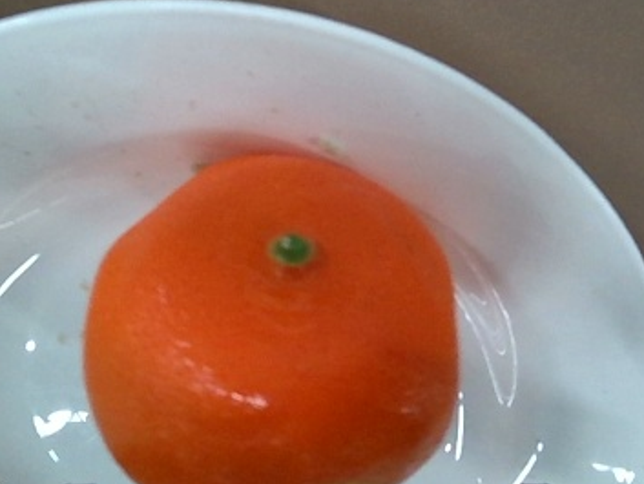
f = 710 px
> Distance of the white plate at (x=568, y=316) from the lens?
That's 0.161 meters.
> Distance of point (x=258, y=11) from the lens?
That's 0.126 meters.
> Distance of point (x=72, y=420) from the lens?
That's 0.203 meters.
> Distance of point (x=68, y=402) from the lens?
That's 0.200 meters.
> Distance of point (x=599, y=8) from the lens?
That's 0.158 meters.
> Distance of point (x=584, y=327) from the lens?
That's 0.161 meters.
